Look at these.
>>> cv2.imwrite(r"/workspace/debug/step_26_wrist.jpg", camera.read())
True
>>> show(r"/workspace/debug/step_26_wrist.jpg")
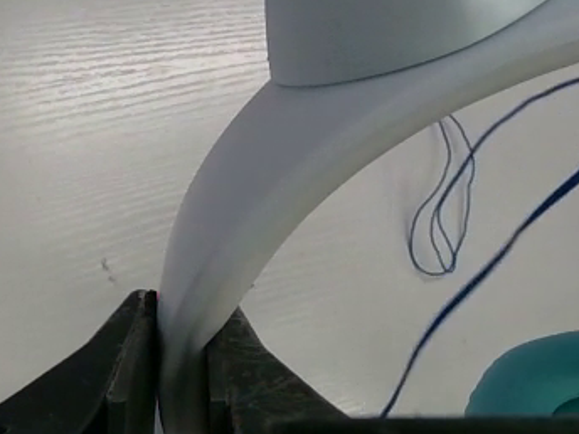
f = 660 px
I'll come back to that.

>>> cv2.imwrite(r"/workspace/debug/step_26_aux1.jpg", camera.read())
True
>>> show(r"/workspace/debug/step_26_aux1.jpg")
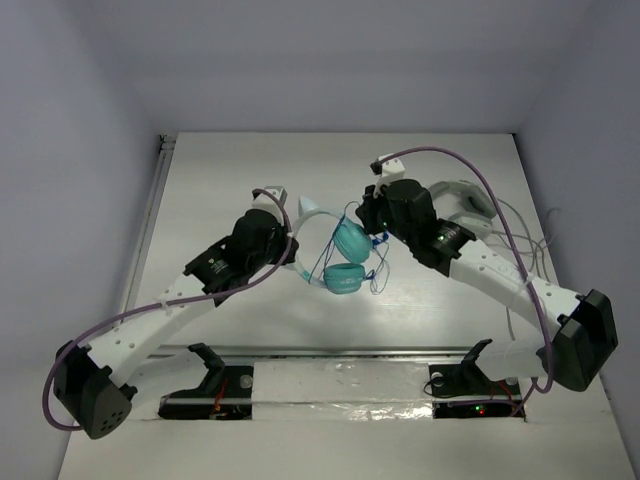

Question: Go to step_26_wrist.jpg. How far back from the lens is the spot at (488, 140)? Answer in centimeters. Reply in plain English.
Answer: The estimated depth of the spot at (488, 140) from the camera is 41.9cm.

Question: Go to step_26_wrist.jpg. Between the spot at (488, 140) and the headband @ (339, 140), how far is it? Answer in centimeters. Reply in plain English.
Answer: The distance from the headband @ (339, 140) to the spot at (488, 140) is 34.9cm.

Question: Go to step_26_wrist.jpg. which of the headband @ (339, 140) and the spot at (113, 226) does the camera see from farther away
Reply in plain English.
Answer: Of the headband @ (339, 140) and the spot at (113, 226), the one farther from the camera is the spot at (113, 226).

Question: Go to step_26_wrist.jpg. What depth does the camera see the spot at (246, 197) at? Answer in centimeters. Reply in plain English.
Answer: The range from the camera to the spot at (246, 197) is 10.0cm.

